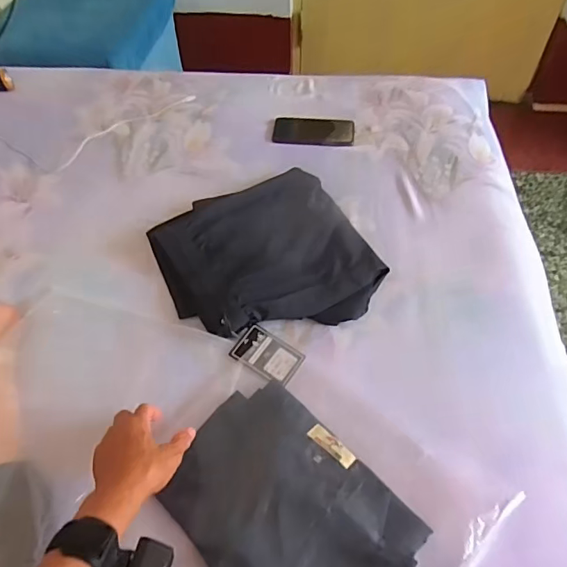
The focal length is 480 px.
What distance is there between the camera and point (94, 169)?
863 mm

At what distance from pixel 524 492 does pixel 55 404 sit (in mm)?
547

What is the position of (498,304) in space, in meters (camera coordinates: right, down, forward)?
(0.296, 0.029, 0.668)

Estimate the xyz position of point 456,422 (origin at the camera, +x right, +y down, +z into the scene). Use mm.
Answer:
(205, 165, 573)

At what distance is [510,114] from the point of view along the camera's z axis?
180.6 centimetres

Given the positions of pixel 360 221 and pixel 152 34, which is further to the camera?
pixel 152 34

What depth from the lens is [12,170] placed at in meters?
0.863

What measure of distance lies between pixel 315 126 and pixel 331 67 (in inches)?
37.22

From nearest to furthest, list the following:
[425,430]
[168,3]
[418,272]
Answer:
[425,430] → [418,272] → [168,3]

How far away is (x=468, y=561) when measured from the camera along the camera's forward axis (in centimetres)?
47.5

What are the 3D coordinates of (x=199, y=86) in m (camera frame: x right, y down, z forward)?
(-0.173, -0.407, 1.000)

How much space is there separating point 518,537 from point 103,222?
705 mm

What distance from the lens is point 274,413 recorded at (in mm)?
577

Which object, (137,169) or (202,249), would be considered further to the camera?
(137,169)

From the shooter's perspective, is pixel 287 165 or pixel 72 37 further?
pixel 72 37

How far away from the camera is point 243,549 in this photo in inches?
18.77

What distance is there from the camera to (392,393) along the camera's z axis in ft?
1.994

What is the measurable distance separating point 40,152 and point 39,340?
41.9cm

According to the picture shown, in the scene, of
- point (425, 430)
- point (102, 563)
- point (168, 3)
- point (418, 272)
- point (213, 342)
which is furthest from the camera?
point (168, 3)

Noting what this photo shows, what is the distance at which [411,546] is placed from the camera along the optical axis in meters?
0.490

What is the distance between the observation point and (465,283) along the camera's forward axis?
0.692 meters

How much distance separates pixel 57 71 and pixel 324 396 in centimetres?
89.1

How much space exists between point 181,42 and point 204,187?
1075mm
